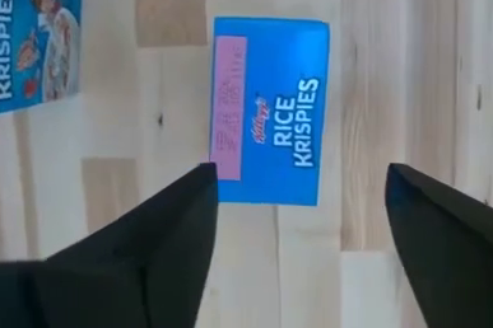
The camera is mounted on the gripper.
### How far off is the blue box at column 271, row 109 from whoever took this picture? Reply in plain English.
The blue box at column 271, row 109 appears at a camera distance of 15.5 centimetres.

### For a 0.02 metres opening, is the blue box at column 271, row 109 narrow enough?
No.

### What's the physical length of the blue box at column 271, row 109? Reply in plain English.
The estimated length of the blue box at column 271, row 109 is 7.0 centimetres.

